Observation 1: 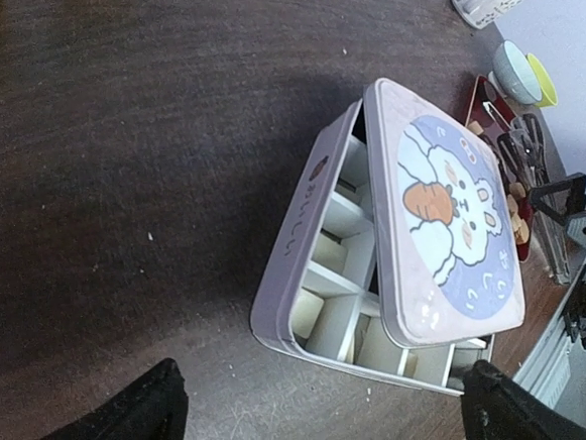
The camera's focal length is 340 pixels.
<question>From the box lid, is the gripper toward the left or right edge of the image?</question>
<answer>left</answer>
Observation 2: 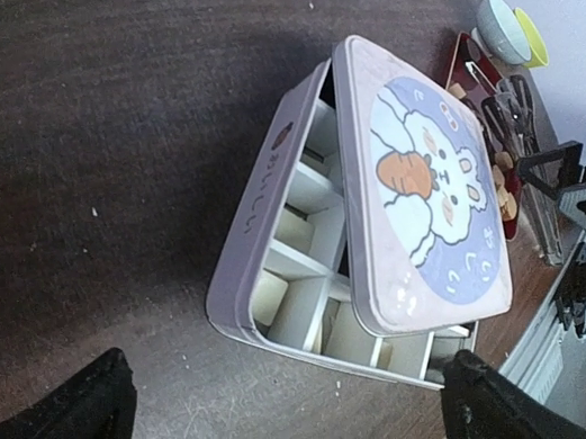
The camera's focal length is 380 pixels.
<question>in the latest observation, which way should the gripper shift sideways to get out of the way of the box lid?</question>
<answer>left</answer>
